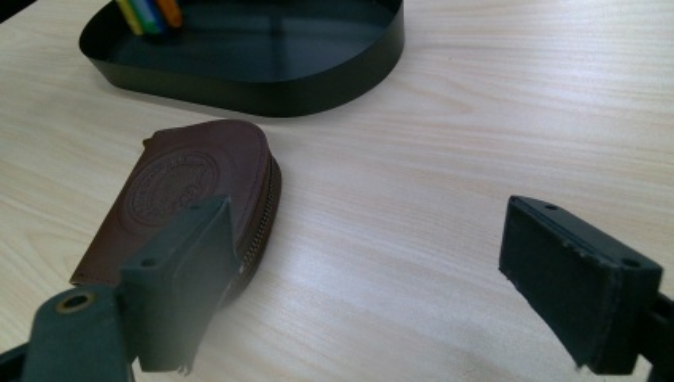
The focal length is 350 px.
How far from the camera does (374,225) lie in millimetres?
172

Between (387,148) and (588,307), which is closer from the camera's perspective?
(588,307)

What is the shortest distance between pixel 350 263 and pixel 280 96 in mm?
114

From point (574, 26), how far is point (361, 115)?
156mm

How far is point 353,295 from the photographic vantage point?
0.154 meters

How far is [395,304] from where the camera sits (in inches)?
5.82

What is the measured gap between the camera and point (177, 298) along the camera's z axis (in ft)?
0.218

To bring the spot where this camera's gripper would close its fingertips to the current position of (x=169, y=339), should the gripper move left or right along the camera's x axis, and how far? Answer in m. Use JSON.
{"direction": "left", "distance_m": 0.041}

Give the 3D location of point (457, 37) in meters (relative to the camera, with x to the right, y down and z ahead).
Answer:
(0.086, -0.110, 0.247)

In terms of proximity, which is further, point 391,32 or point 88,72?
point 88,72

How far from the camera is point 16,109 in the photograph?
1.015 ft

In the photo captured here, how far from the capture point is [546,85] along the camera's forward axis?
0.669 ft

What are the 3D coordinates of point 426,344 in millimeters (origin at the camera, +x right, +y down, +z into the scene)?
(36, 61, 137)

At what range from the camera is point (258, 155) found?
17.9cm

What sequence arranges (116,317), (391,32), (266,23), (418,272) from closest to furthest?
(116,317)
(418,272)
(391,32)
(266,23)

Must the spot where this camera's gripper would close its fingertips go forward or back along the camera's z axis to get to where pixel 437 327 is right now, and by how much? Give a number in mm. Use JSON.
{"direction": "forward", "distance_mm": 27}

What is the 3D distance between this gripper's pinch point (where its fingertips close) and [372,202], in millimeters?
68

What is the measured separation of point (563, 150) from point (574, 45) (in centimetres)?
9.1

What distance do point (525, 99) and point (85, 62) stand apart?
38.9 cm

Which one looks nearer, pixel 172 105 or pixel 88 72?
pixel 172 105

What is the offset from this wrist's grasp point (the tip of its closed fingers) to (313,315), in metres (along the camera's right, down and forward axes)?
(-0.019, 0.049, 0.040)

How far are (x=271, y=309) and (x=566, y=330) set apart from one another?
0.117 m

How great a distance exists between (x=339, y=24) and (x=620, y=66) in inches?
7.57

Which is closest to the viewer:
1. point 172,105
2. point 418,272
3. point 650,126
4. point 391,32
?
point 418,272

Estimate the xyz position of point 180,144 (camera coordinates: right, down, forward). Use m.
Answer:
(-0.089, -0.027, 0.197)

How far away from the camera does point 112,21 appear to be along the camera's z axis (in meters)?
0.338

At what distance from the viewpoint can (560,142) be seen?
17.9cm
